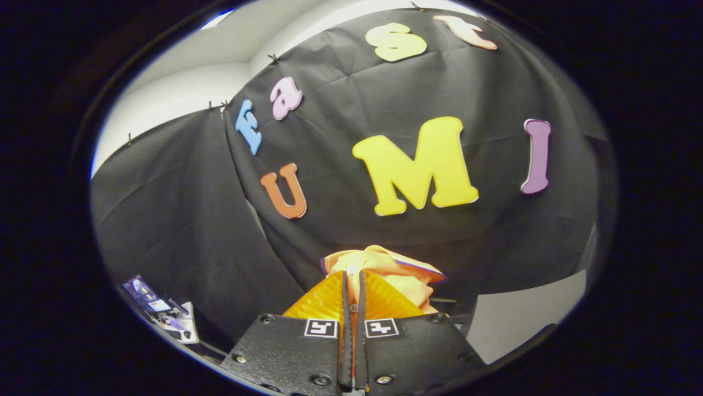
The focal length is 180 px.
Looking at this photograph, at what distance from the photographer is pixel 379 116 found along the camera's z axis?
0.528m

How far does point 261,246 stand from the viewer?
1.031 metres

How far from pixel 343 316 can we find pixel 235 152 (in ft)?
4.228

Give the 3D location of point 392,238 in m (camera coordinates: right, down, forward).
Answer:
(0.165, 0.189, 0.697)

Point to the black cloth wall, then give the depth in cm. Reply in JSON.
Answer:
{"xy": [384, 230], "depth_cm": 70.0}

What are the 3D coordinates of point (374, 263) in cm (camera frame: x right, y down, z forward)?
(1.9, 6.0, 13.3)

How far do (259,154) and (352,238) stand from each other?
0.742 metres

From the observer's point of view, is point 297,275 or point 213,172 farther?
point 297,275

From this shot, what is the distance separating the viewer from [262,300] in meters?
0.930

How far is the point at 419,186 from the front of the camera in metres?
0.559

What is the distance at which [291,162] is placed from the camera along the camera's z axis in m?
0.802

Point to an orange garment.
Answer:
(392, 269)

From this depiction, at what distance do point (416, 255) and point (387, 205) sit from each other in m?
0.292

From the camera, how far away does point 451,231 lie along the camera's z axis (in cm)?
57.4

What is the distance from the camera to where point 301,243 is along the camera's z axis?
38.95 inches

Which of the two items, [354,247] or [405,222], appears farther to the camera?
[354,247]

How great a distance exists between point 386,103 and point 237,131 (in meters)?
1.003

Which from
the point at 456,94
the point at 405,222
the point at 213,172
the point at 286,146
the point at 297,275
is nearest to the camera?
the point at 456,94

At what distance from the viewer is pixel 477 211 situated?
0.503m
